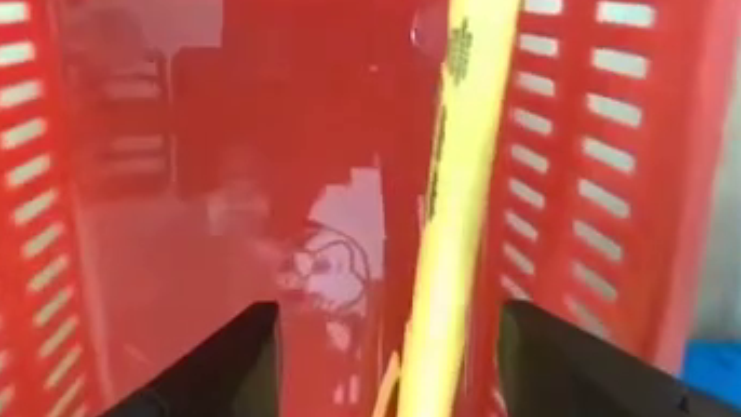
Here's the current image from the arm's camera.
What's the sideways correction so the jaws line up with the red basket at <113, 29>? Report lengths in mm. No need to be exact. That's 51 mm to the left.
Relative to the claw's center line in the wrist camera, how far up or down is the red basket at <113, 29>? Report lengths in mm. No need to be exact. Target offset 44 mm up.
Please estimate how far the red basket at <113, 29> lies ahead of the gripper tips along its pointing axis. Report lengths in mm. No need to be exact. About 38 mm.
